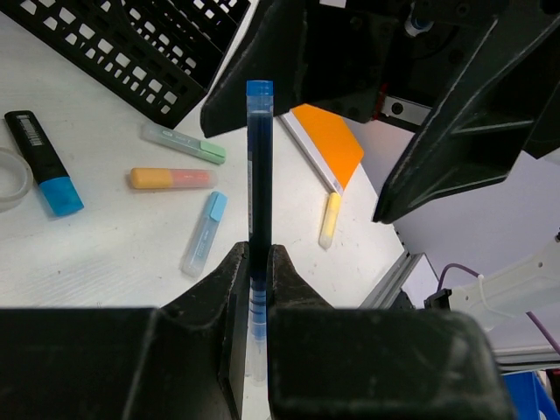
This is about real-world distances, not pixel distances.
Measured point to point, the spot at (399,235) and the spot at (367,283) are twenty-eight centimetres apart.
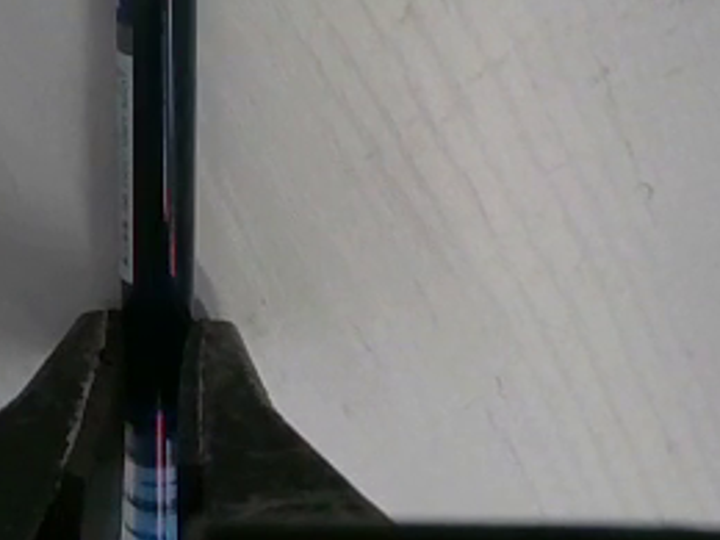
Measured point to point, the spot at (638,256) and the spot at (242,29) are seven centimetres apart.
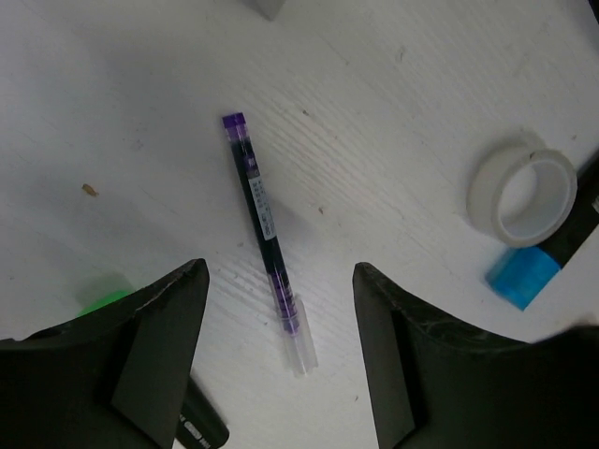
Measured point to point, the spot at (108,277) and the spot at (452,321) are fifteen centimetres apart.
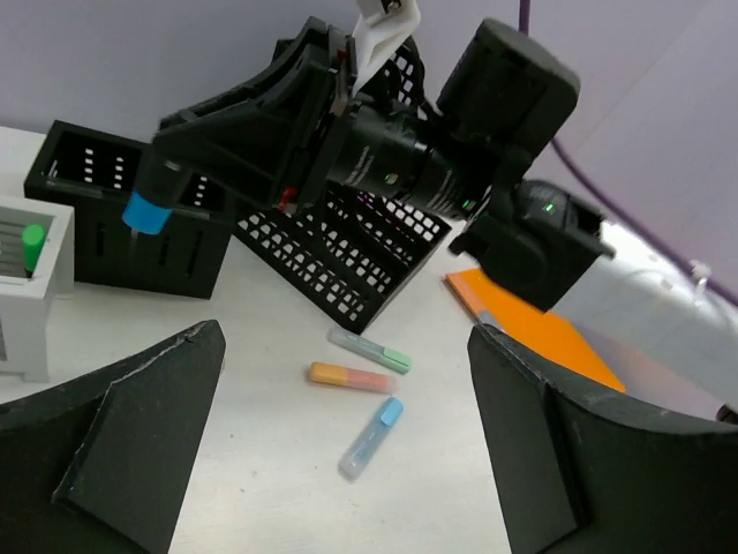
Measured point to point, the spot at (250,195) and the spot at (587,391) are twenty-four centimetres apart.
